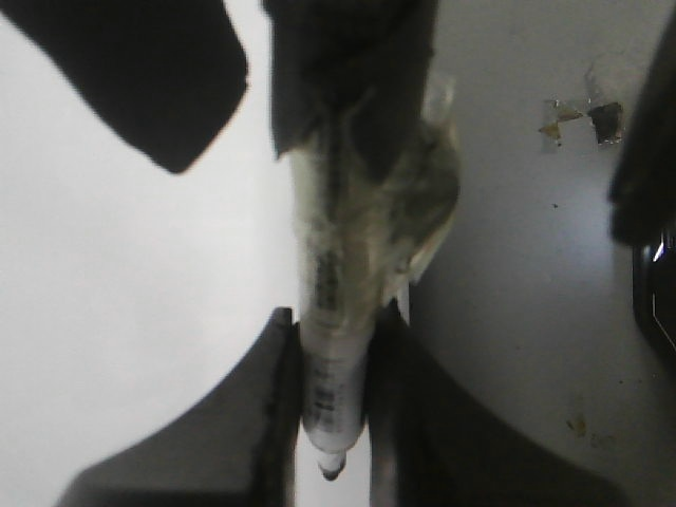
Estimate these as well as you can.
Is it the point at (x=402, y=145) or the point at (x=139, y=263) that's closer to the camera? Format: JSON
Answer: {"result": "point at (x=402, y=145)"}
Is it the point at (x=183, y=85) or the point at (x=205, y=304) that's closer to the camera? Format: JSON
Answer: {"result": "point at (x=183, y=85)"}
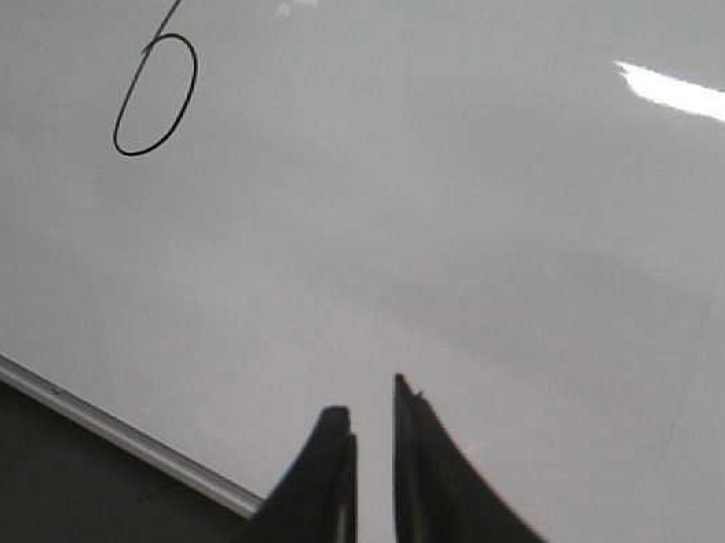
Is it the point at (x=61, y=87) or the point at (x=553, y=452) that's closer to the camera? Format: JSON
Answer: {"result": "point at (x=553, y=452)"}
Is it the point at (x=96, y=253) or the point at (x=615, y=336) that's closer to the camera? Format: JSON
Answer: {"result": "point at (x=615, y=336)"}
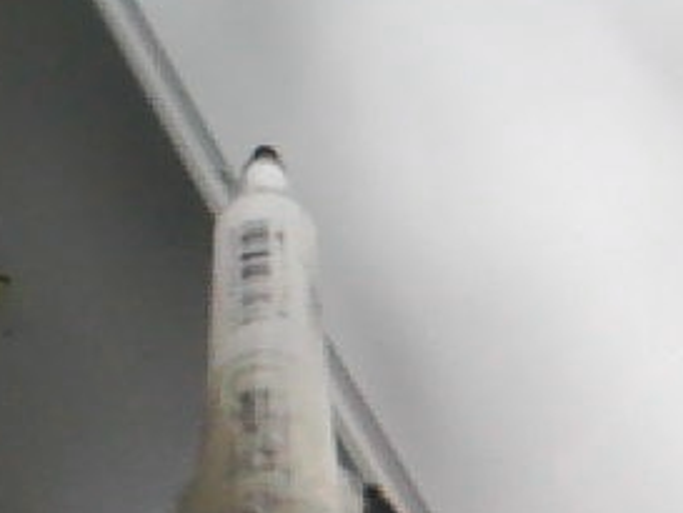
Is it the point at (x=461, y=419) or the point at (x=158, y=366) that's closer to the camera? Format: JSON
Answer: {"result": "point at (x=461, y=419)"}
